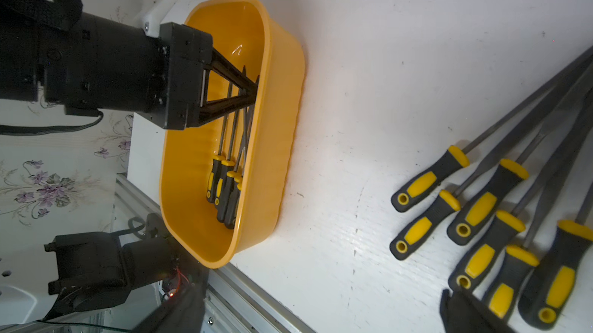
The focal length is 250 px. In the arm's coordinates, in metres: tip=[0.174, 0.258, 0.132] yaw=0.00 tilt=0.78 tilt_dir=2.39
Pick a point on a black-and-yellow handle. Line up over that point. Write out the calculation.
Black-and-yellow handle: pixel (550, 285)
Spot straight below the gripper: (409, 234)
Gap right in the image ≈ 0.077 m
Gap up in the image ≈ -0.015 m
Image right, in the arm's axes = (cos(yaw), sin(yaw)) = (cos(0.00), sin(0.00)) = (1.000, 0.000)
Image up, in the arm's axes = (-sin(yaw), cos(yaw)) = (0.000, 1.000)
Move = gap right × image right + gap up × image up = 0.077 × (1.000, 0.000) + (-0.015) × (0.000, 1.000) = (0.077, -0.015) m
Target = tip + move = (0.174, 0.258) + (0.077, -0.015) = (0.251, 0.243) m
Length of the move = √(0.077² + (-0.015)²) = 0.078 m
Already lined up (within 0.02 m)? 0.078 ≥ 0.02, so no
